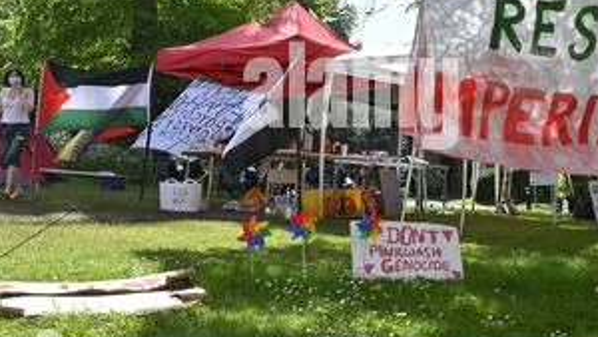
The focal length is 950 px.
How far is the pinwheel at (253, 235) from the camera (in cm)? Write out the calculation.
Opposite edges: (254, 215), (253, 251)
Physical span ≈ 25.8 cm
Apparent span = √((254 − 253)² + (251 − 215)²) = 36 px
Distance = focal length × physical span / apparent span = 950 × 25.8 / 36 = 680.8 cm
